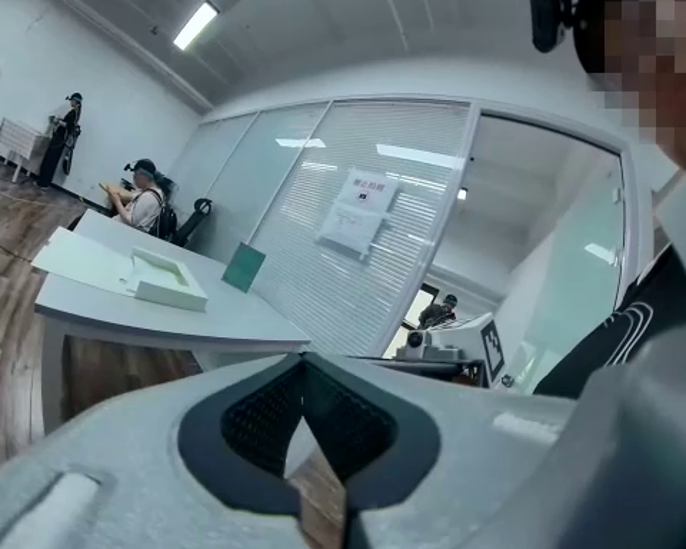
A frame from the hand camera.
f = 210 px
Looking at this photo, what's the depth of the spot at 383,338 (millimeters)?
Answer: approx. 984mm
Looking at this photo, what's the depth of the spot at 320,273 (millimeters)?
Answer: approx. 1194mm
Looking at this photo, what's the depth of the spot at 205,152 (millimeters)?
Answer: approx. 2422mm
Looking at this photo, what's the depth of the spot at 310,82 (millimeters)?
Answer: approx. 1794mm
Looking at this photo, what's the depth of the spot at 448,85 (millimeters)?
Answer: approx. 1153mm
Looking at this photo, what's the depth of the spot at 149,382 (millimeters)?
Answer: approx. 945mm
